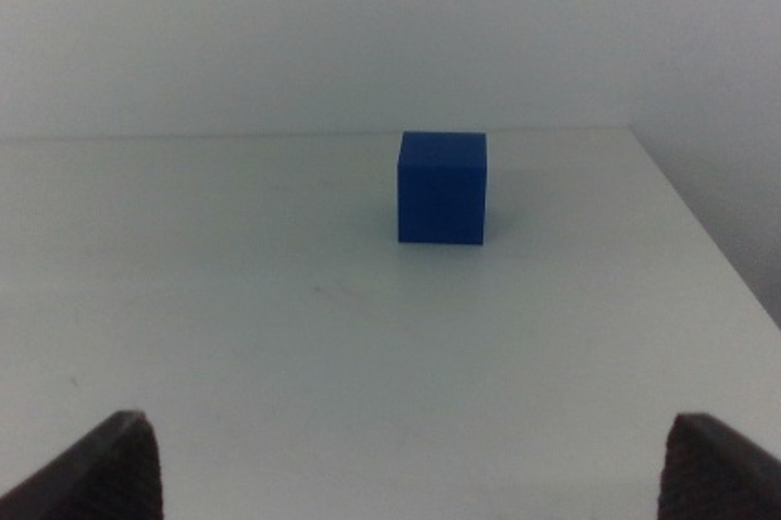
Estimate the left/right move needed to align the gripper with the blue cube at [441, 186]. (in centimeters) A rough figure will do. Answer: 3 to the right
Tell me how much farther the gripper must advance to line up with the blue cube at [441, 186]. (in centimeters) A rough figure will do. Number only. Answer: 35
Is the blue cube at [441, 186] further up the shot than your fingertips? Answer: yes
